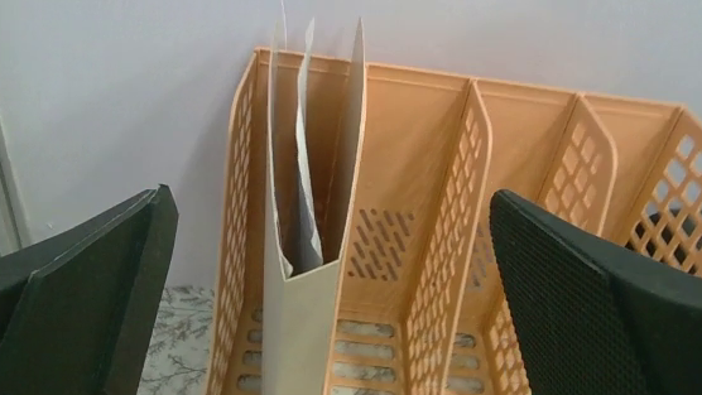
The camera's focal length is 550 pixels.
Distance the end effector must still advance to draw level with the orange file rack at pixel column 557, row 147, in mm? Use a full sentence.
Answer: The remaining forward travel before the fingers are even with the orange file rack at pixel column 557, row 147 is 176mm.
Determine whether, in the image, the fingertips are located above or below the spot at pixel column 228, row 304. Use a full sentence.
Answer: The fingertips appear above the spot at pixel column 228, row 304 in the image.
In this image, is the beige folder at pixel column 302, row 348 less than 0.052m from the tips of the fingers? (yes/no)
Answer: No
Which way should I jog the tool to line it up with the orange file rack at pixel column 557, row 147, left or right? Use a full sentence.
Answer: Aligning the TCP with the orange file rack at pixel column 557, row 147 requires a shift to the right.
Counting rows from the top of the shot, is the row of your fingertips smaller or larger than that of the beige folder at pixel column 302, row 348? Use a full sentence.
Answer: The row number is smaller for the fingertips.
